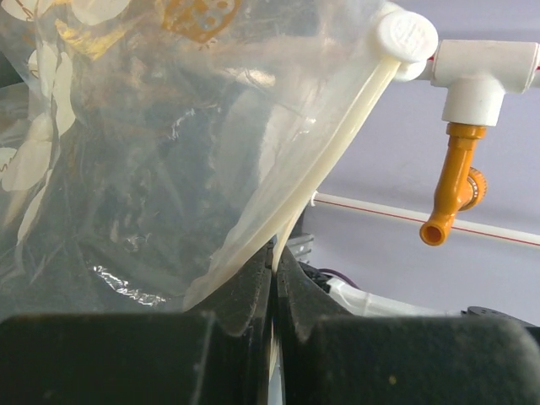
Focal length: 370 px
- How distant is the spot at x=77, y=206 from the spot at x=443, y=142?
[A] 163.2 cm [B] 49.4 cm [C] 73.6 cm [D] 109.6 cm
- C
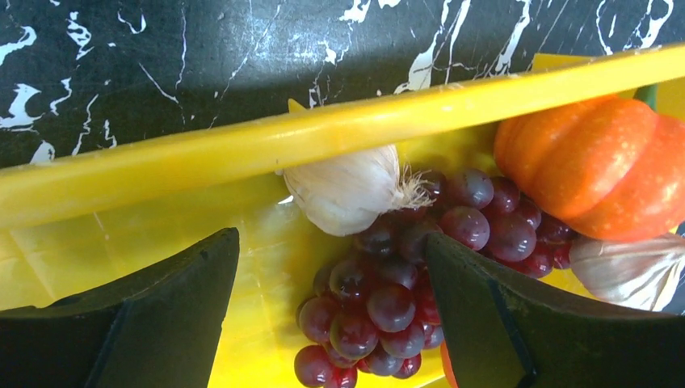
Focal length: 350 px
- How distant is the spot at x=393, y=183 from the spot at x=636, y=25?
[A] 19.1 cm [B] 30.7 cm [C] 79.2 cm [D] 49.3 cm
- A
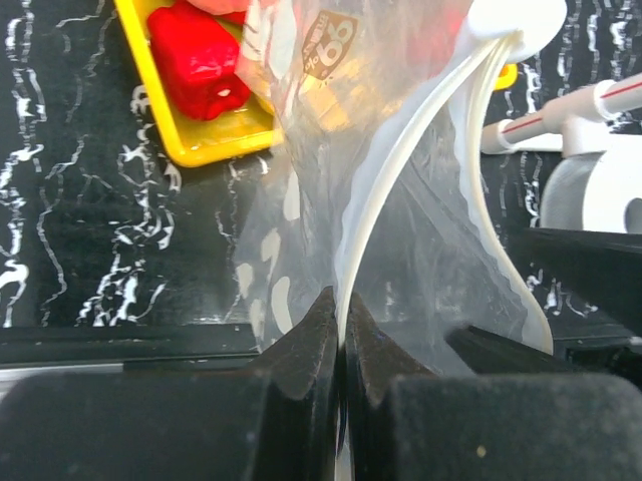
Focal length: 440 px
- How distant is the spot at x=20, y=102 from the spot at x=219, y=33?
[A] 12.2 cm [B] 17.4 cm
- B
